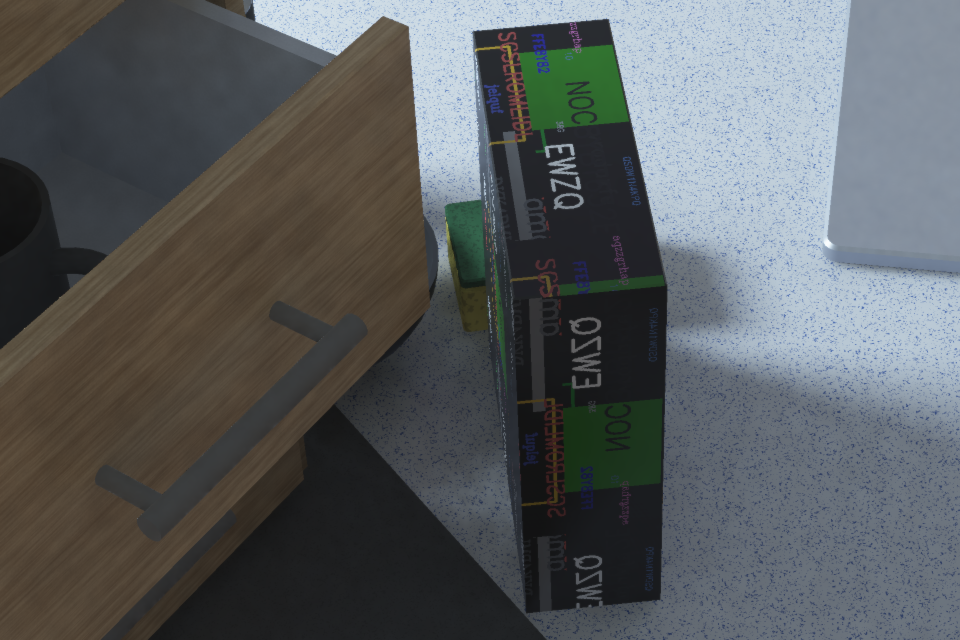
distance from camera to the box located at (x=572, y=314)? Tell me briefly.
Around 95.0 centimeters.
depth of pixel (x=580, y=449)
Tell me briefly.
The depth is 100.7 centimeters.
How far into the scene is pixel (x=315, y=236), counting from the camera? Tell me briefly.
Approximately 87.8 centimeters.
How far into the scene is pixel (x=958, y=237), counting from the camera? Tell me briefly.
Close to 123.5 centimeters.
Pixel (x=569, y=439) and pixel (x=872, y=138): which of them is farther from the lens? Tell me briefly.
My answer is pixel (x=872, y=138).
